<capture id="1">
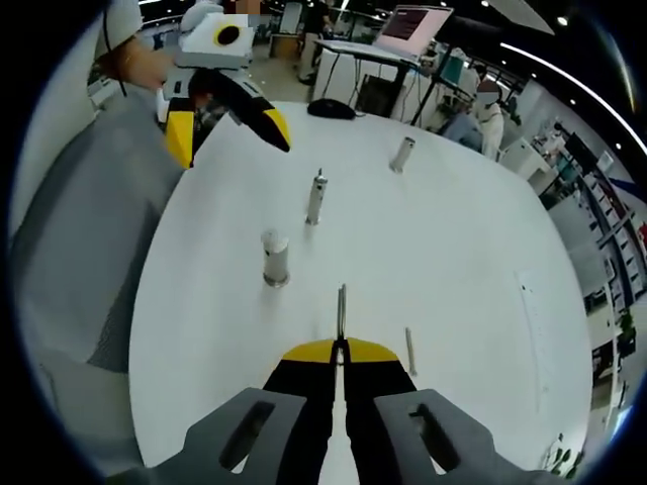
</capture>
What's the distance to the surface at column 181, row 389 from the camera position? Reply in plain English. It's about 12.3cm away.
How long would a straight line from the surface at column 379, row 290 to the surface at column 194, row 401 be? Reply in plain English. Looks like 22.2cm.
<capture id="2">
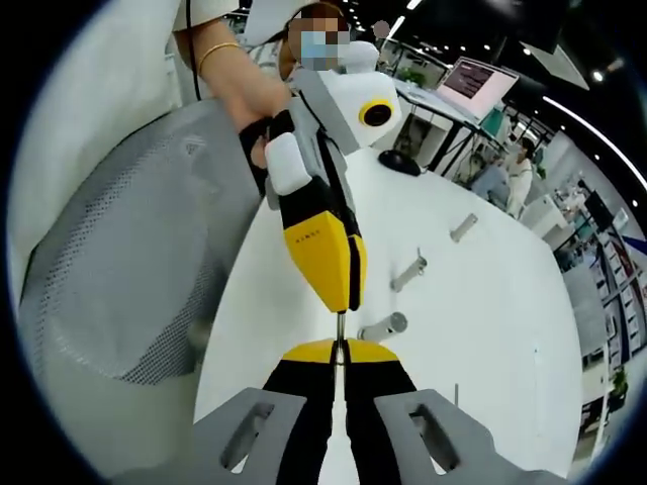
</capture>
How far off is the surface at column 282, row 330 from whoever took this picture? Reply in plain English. Approximately 20.0cm.
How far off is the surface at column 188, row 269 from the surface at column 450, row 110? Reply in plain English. About 70.3cm, straight-line.
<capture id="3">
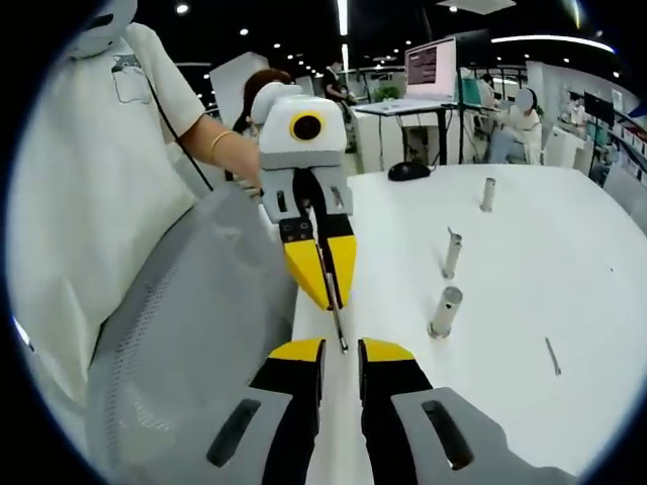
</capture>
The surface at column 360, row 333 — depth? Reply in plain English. 21.6cm from the camera.
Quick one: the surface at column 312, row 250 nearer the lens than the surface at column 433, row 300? Yes
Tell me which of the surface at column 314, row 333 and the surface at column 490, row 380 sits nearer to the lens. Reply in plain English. The surface at column 490, row 380 is closer.
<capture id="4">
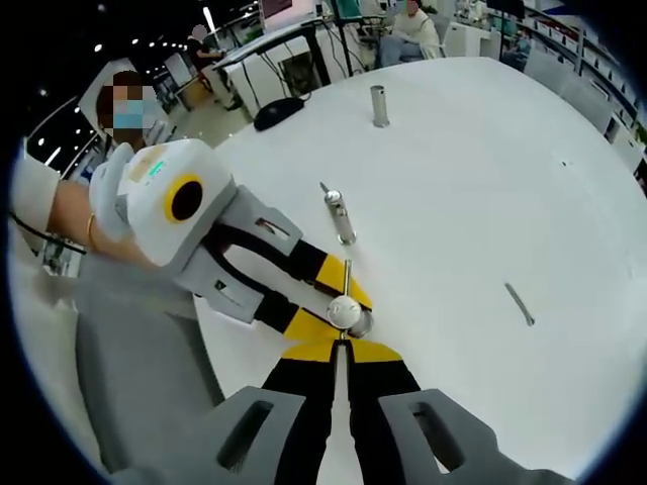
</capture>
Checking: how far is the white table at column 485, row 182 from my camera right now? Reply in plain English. I'd estimate 20.1cm.
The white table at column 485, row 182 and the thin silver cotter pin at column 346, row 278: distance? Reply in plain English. Estimated: 20.9cm.
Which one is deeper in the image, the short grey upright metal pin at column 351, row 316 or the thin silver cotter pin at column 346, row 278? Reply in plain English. Farther: the thin silver cotter pin
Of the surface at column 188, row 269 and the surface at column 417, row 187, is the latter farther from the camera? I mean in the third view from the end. Yes
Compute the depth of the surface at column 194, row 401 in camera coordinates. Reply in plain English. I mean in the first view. It's roughly 12.1cm from the lens.
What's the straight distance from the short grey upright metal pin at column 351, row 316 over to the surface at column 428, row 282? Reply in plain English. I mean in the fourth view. They're about 9.4cm apart.
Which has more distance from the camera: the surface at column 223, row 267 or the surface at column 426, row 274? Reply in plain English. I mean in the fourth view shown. The surface at column 426, row 274 is deeper.
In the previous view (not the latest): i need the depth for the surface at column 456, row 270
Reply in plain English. Estimated at 25.1cm.
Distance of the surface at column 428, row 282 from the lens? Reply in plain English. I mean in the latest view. Roughly 17.2cm from the viewpoint.
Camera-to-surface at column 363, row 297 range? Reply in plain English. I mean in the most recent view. The surface at column 363, row 297 sits about 14.3cm away.
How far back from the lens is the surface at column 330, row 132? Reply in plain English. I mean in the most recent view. The surface at column 330, row 132 sits about 30.0cm away.
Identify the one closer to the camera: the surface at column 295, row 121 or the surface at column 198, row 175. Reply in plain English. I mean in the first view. The surface at column 198, row 175 is closer to the camera.
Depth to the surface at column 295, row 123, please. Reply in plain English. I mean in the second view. About 10.8cm.
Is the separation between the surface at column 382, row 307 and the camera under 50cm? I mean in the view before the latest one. Yes
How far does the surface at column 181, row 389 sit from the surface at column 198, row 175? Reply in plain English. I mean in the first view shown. The distance is about 27.5cm.
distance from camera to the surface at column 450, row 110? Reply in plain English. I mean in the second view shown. Around 46.1cm.
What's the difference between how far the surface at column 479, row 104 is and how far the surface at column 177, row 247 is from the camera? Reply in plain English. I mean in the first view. The gap is 117.4cm.
